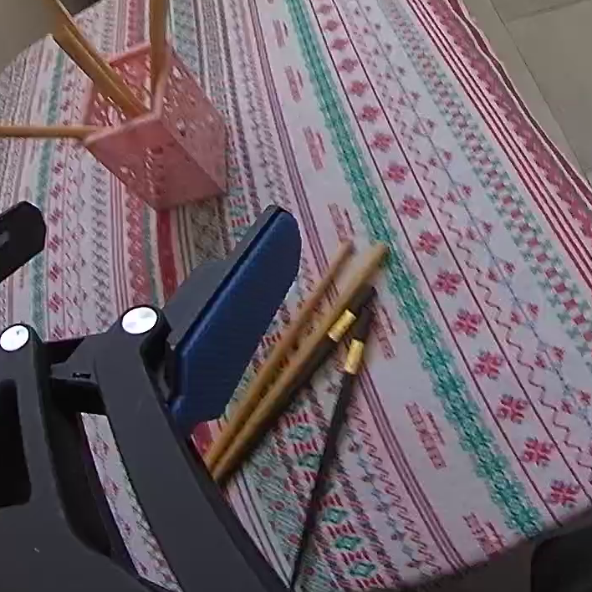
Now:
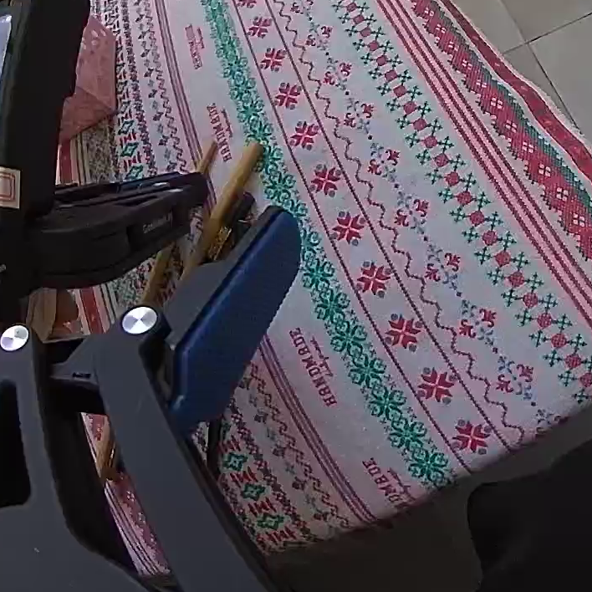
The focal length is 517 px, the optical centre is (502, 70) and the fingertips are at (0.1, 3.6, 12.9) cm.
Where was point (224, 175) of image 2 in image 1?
[348, 269]
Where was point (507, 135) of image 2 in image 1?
out of view
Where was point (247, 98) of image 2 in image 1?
[370, 203]
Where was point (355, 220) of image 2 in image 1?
[473, 317]
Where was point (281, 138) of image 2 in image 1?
[405, 243]
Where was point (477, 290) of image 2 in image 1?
[576, 376]
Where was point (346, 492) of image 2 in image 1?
[443, 543]
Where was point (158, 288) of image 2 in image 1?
[277, 367]
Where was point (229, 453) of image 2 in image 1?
[329, 508]
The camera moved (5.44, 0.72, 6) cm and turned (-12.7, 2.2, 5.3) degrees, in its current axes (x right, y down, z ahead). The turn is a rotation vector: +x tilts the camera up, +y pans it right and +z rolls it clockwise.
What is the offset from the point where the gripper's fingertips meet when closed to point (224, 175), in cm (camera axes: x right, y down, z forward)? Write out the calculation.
Match in image 1: (348, 269)
Lens distortion: too large to triangulate
Estimated depth: about 25.3 cm
Right of the camera: about -15.4 cm
Down from the camera: about 5.9 cm
Offset = (right, down, depth) - fingertips = (-15.4, 5.9, 25.3) - (0.1, 3.6, 12.9) = (-15.5, 2.3, 12.4) cm
Between the fingers? no
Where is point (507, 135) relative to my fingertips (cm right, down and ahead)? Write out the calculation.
Match in image 1: out of view, so can't triangulate
Estimated depth: about 25.4 cm
Right of the camera = (x - centre x) * depth / focal length = (507 - 502) * 25.4 / 517 = 0.2 cm
Down from the camera = (y - centre y) * depth / focal length = (135 - 70) * 25.4 / 517 = 3.2 cm
Offset = (right, down, depth) - fingertips = (0.2, 3.2, 25.4) - (0.1, 3.6, 12.9) = (0.1, -0.4, 12.5) cm
Between the fingers? no
